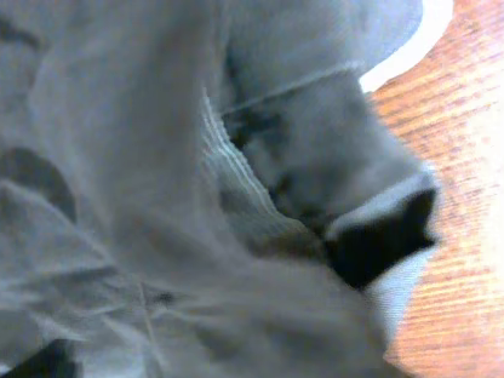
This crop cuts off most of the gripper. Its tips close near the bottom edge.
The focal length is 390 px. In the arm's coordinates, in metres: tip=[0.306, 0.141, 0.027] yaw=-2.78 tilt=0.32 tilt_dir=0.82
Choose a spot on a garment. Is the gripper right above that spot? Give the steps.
Garment: at (41, 189)
Spot straight below the gripper: (222, 312)
Offset right in the picture ≈ -0.052 m
Offset up in the picture ≈ 0.028 m
Picture right, in the arm's axes = (cos(yaw), sin(yaw)) = (cos(-2.78), sin(-2.78)) = (-0.935, -0.354)
Picture up, in the arm's axes = (-sin(yaw), cos(yaw)) = (0.354, -0.935)
Move = offset right × picture right + offset up × picture up = -0.052 × (-0.935, -0.354) + 0.028 × (0.354, -0.935) = (0.059, -0.008) m
Goal = tip + move = (0.306, 0.141) + (0.059, -0.008) = (0.365, 0.133) m
Length of the move = √(0.059² + (-0.008)²) = 0.060 m
Lined up (within 0.02 m)? 0.060 ≥ 0.02, so no
